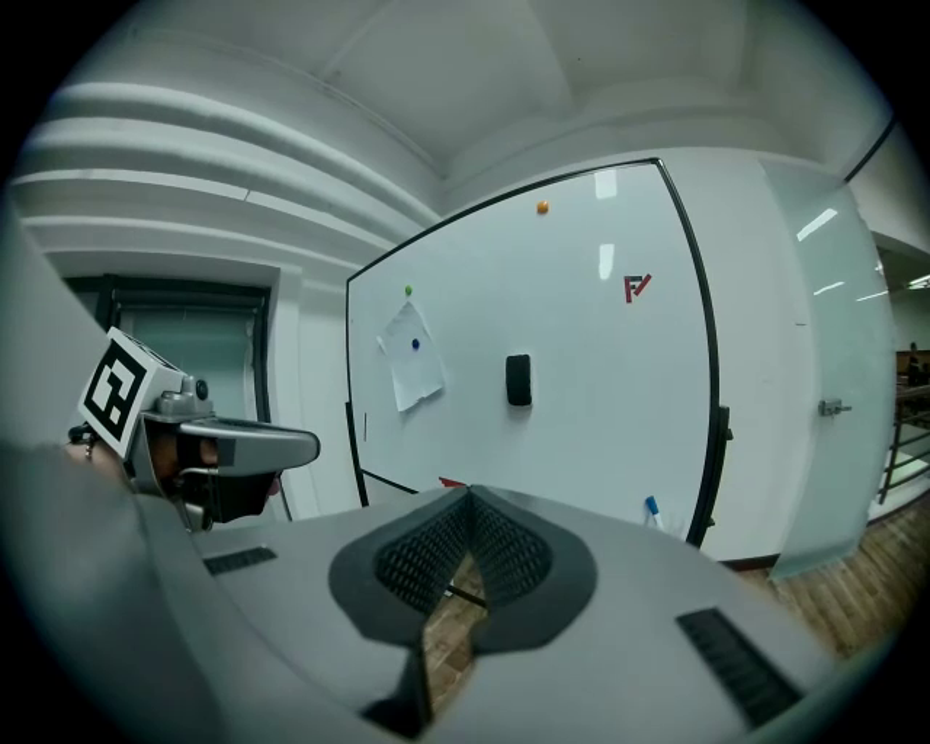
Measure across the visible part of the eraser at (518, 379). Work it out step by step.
Actual span ≈ 11.3 cm
Edges: (518, 355), (518, 406)
Apparent span = 406 - 355 = 51 px
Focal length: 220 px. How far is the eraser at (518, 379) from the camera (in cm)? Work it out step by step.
Depth = focal length · actual span / apparent span = 220 · 11.3 / 51 = 48.7 cm
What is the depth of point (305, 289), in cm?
93.6
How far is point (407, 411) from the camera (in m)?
0.715
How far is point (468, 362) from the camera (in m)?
0.582
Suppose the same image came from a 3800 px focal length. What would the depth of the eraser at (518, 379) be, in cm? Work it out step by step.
Depth = focal length · actual span / apparent span = 3800 · 11.3 / 51 = 842.0 cm
